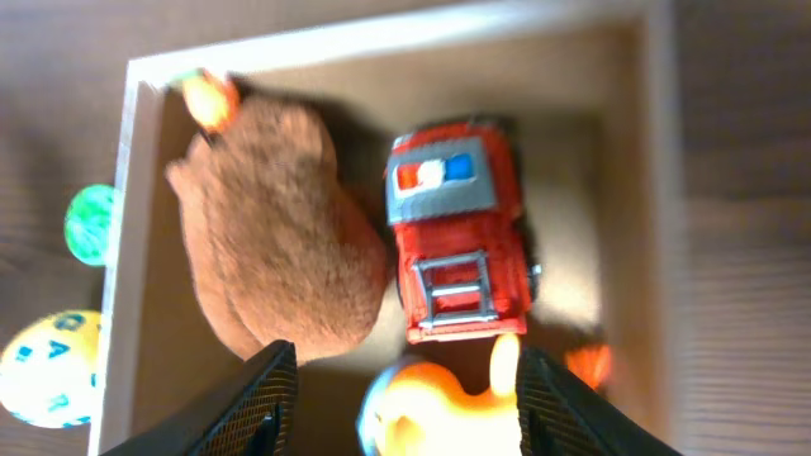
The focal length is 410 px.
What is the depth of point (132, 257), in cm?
15.6
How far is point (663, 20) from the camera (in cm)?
20.3
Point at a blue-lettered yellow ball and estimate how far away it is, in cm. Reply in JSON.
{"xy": [48, 398], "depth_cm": 21.2}
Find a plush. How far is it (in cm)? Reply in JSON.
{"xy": [285, 248], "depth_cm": 14.6}
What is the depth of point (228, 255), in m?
0.14
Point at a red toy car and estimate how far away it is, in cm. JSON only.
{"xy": [454, 208], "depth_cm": 14.3}
